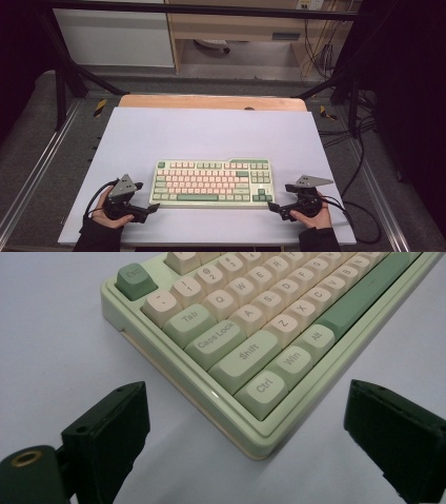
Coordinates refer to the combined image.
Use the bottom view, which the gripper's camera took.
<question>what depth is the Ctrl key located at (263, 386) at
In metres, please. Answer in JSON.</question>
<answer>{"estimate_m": 0.111}</answer>
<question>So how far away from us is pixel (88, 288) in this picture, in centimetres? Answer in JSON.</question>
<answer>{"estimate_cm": 18.5}</answer>
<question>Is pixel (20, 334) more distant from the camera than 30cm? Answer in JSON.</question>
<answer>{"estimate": false}</answer>
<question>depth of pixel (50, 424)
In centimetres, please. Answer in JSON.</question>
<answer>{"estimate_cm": 12.4}</answer>
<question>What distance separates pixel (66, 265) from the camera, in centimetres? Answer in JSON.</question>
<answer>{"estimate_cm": 20.0}</answer>
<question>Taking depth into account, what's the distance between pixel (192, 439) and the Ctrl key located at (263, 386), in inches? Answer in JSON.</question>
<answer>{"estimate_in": 1.9}</answer>
